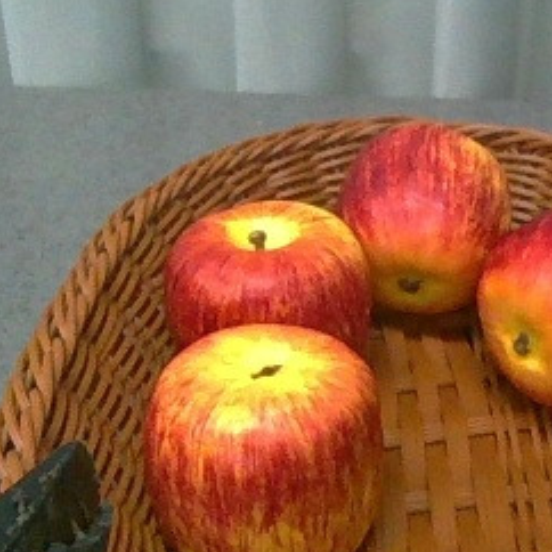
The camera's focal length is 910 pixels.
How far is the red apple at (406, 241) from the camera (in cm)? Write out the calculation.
True span ≈ 7.6 cm
Edge pixels: (376, 304), (460, 131)
Apparent span = √((460 - 376)² + (304 - 131)²) = 192 px
Depth = focal length · true span / apparent span = 910 · 7.6 / 192 = 36.0 cm
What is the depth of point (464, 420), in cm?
32.7
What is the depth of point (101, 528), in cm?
9.8
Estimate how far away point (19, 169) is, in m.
0.529
